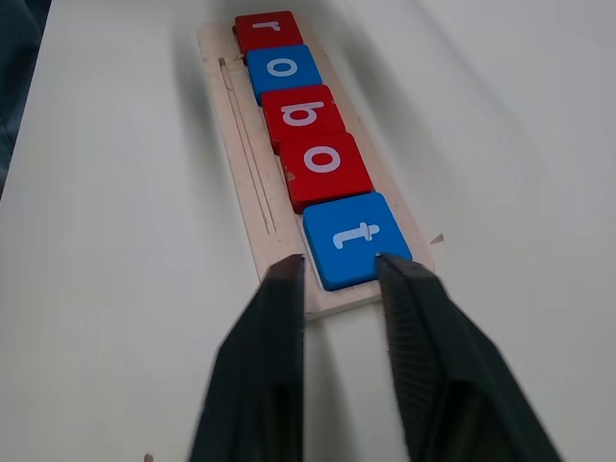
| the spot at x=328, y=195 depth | 14.0 centimeters |
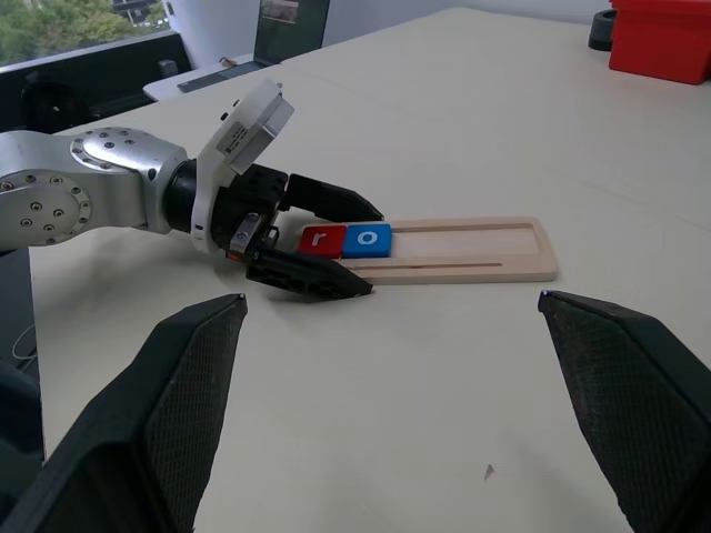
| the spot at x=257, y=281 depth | 27.3 centimeters |
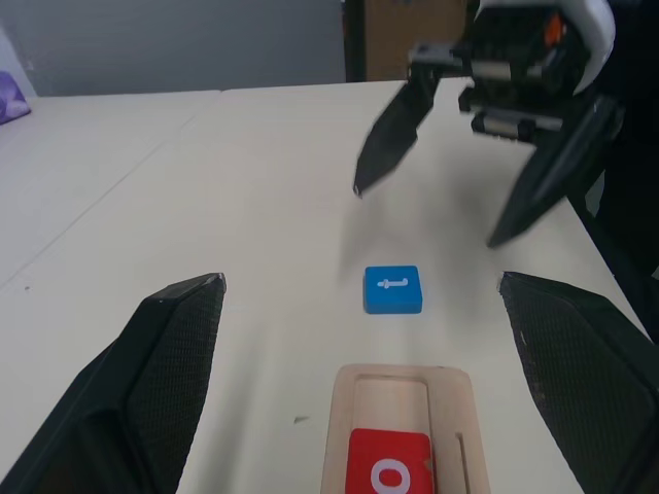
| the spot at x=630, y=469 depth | 6.2 centimeters |
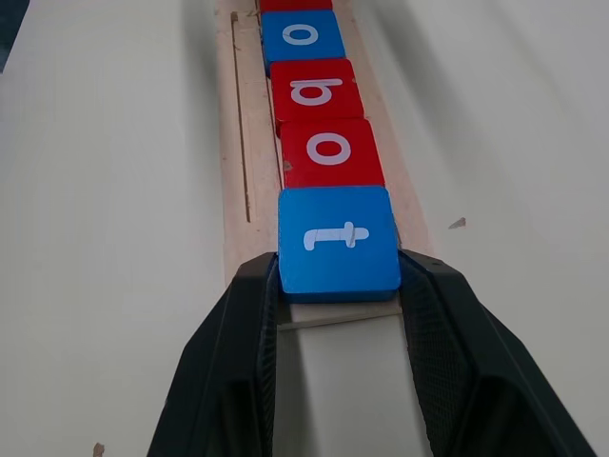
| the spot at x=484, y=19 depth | 18.3 centimeters |
